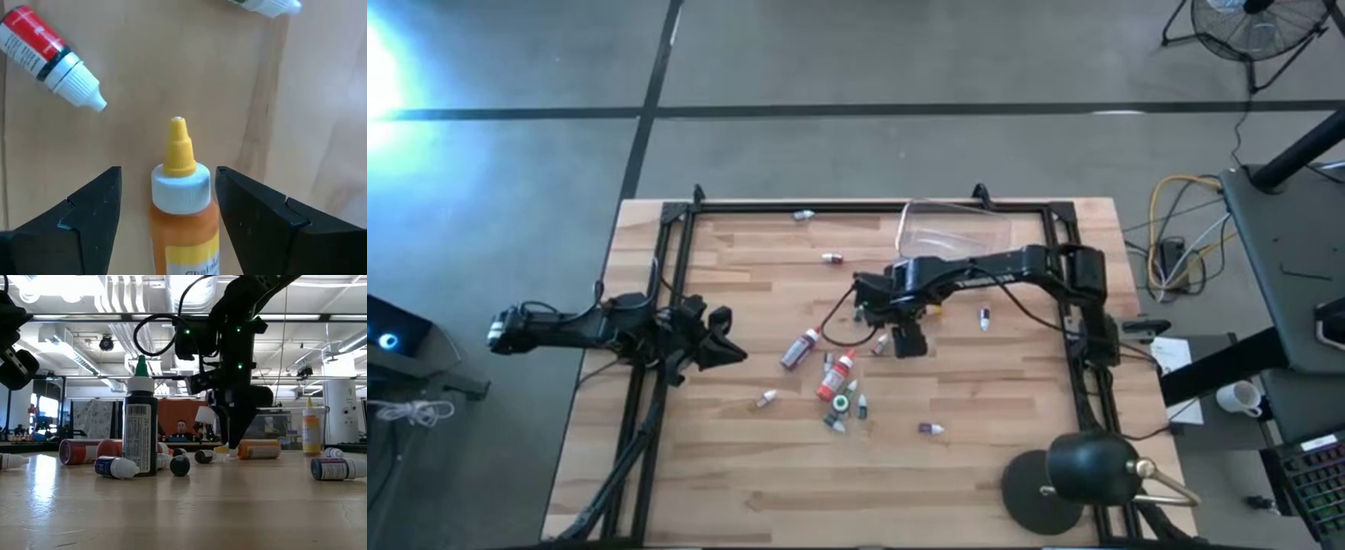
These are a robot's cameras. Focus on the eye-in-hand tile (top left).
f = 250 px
Could you tell me the width of the red bottle located at (44, 50), in centimetres?

1.7 centimeters

How far is the orange bottle located at (180, 208) away from the red bottle located at (44, 50), in centimetres?

8.1 centimeters

Could you estimate how far the red bottle located at (44, 50) is from the camera, in centimetres?

9.3 centimeters

